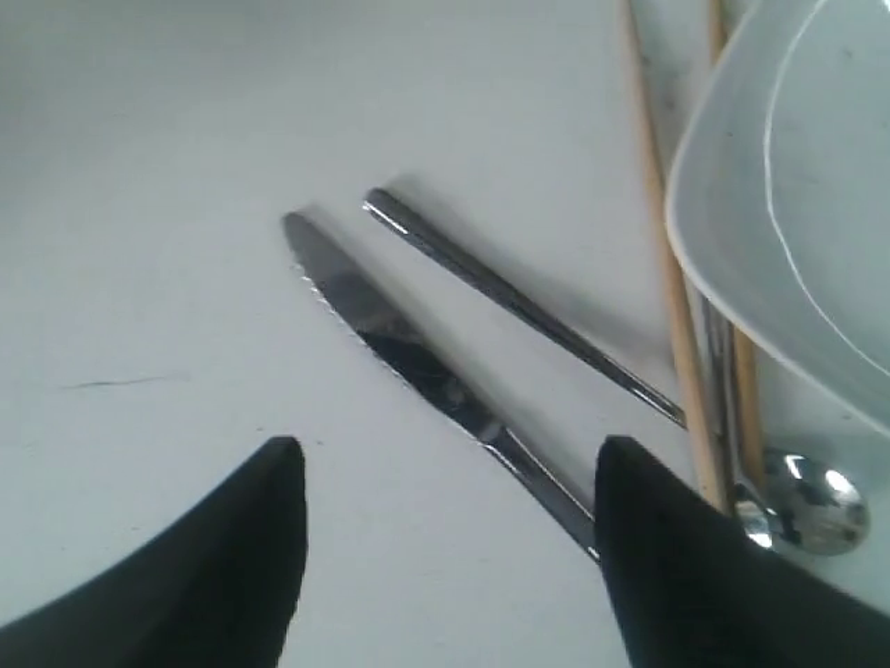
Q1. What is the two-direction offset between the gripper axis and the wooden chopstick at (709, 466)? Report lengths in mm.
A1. 88 mm to the right, 60 mm down

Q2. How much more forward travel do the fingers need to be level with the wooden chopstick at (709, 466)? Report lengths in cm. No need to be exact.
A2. 10 cm

